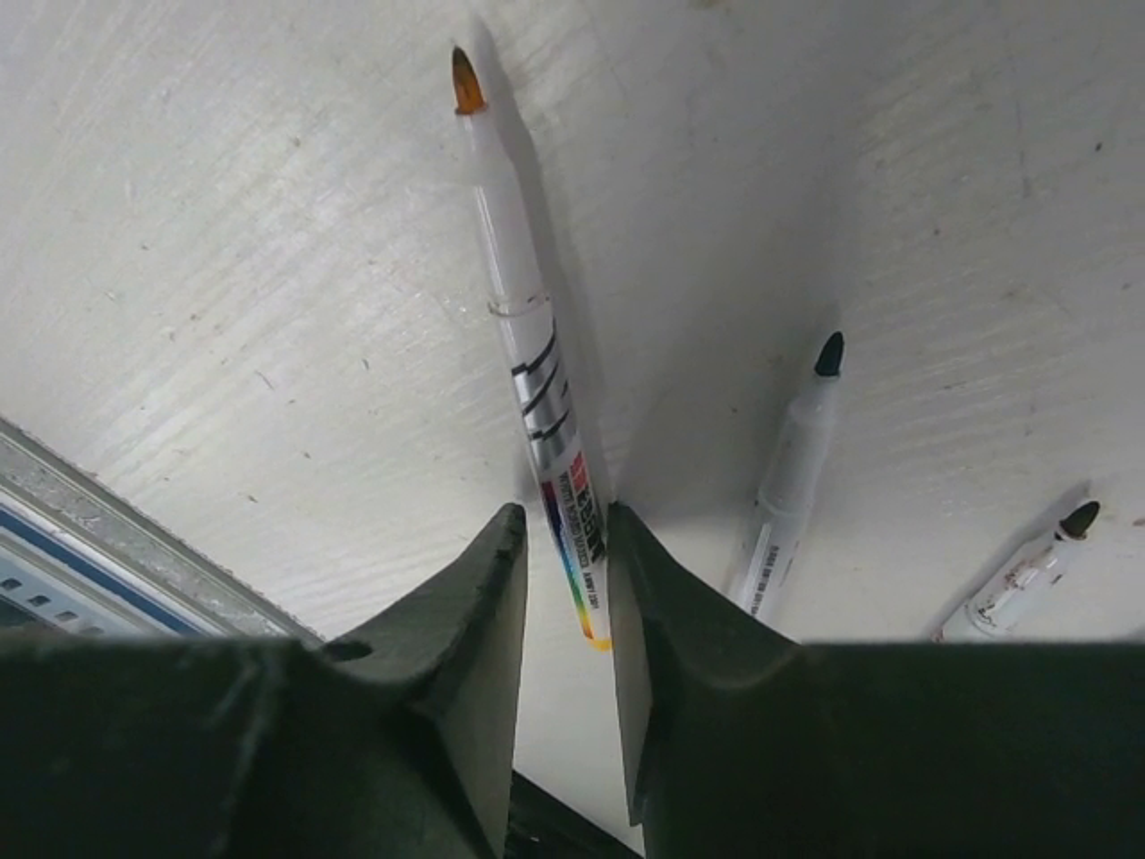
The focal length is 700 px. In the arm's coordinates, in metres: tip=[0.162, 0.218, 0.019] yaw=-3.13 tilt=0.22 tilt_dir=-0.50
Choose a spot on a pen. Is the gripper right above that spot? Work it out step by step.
Pen: at (519, 299)
Spot straight below the gripper: (568, 516)
Offset right in the image ≈ -0.007 m
Offset up in the image ≈ 0.055 m
Image right, in the arm's axes = (cos(yaw), sin(yaw)) = (cos(-3.13), sin(-3.13)) = (-1.000, -0.012)
Image up, in the arm's axes = (-sin(yaw), cos(yaw)) = (0.012, -1.000)
Move = offset right × image right + offset up × image up = -0.007 × (-1.000, -0.012) + 0.055 × (0.012, -1.000) = (0.008, -0.055) m
New position = tip + move = (0.162, 0.218) + (0.008, -0.055) = (0.170, 0.163) m
Distance to move = √(0.008² + (-0.055)²) = 0.056 m
Lined up (within 0.02 m)? 0.056 ≥ 0.02, so no
